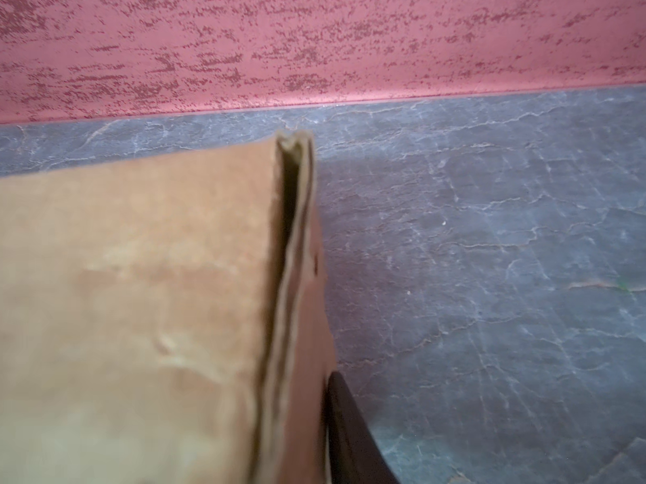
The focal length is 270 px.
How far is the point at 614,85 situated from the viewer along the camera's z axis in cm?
28.8

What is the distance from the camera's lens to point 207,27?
26.2 cm

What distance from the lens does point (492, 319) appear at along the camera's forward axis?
0.188m

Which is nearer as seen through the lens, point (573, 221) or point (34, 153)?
point (573, 221)

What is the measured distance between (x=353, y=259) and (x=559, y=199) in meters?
0.163

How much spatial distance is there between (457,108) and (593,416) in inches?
9.52

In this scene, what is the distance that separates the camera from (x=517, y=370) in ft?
0.570

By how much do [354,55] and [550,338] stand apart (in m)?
0.279

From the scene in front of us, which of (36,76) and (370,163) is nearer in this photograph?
(370,163)

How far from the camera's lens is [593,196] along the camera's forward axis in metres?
0.226

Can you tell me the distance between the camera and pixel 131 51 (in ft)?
0.930

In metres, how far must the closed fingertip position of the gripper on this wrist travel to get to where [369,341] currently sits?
0.097

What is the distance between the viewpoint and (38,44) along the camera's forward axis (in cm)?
27.8

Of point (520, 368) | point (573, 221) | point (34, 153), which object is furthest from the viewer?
point (34, 153)

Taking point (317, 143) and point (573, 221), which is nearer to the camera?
point (573, 221)

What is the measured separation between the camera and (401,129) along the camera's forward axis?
275 millimetres

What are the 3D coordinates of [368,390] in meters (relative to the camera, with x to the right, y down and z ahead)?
(0.026, 0.084, 0.171)

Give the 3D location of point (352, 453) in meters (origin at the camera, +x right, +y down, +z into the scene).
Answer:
(0.006, 0.045, 0.064)

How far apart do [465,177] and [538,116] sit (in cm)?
9.8

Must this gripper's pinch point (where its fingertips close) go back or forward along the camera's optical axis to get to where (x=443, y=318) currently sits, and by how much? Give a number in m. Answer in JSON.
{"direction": "forward", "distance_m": 0.093}

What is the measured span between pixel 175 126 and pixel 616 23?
0.436 meters

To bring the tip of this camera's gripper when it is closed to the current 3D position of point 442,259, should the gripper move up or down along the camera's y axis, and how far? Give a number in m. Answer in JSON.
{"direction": "up", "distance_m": 0.037}

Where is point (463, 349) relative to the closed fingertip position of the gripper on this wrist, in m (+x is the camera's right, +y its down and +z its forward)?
(0.095, 0.013, 0.084)

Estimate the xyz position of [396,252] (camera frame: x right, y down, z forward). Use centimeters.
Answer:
(5.4, 0.7, 21.3)

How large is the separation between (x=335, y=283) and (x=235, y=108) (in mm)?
240

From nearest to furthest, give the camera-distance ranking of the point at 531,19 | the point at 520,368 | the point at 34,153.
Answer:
the point at 520,368 < the point at 531,19 < the point at 34,153

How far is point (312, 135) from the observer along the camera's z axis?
0.900ft
